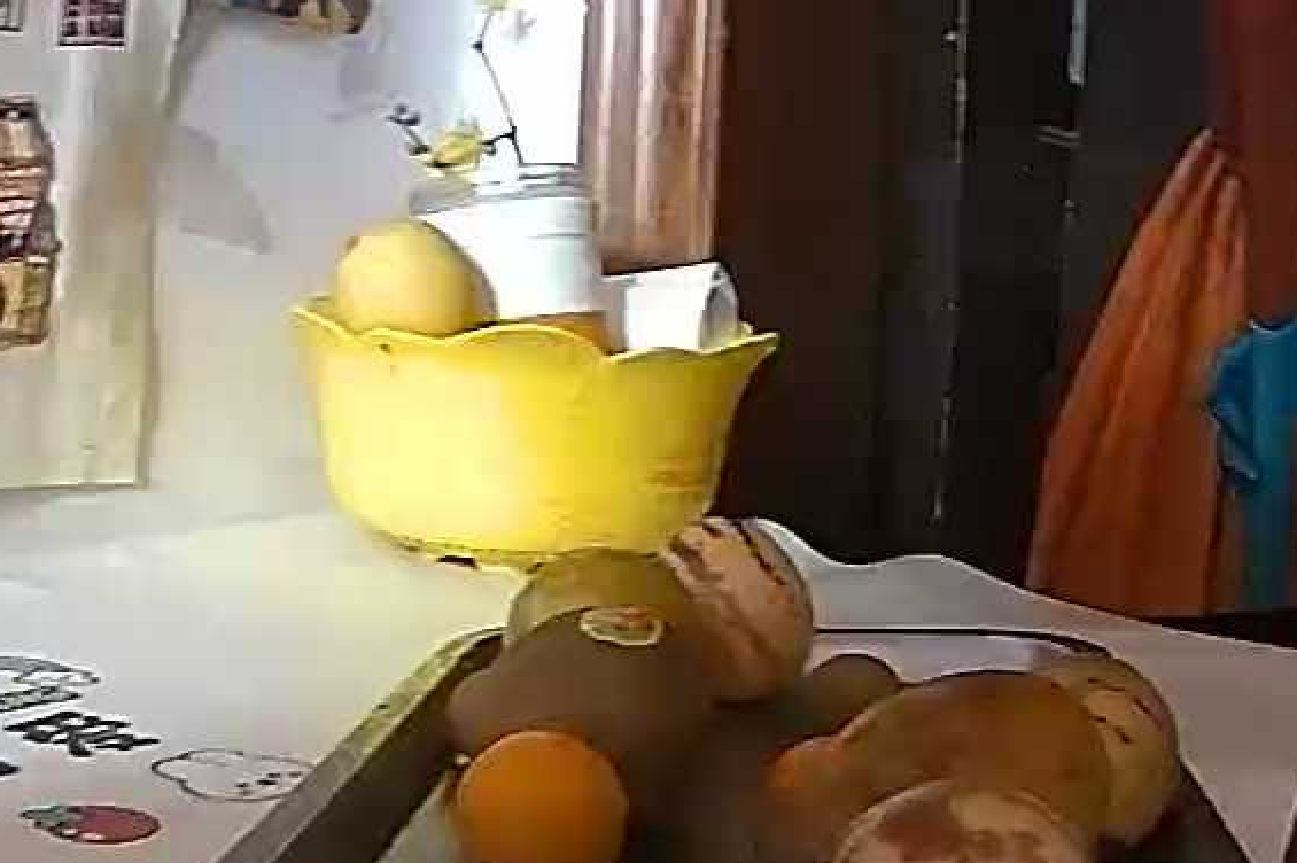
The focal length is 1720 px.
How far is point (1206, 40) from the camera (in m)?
1.09
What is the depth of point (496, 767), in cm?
35.8
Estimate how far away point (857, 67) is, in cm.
92.7
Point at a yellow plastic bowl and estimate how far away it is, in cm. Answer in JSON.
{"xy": [510, 441], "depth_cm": 68.0}
